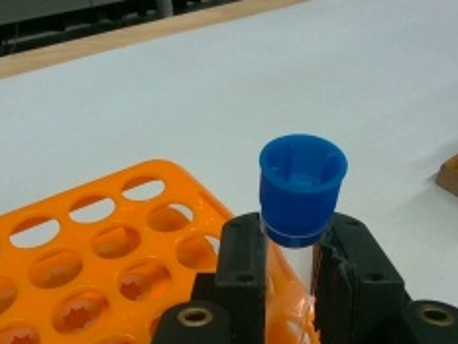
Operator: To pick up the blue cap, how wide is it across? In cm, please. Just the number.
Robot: 1.3
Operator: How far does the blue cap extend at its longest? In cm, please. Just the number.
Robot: 1.9
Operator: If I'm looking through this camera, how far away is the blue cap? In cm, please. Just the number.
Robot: 7.2
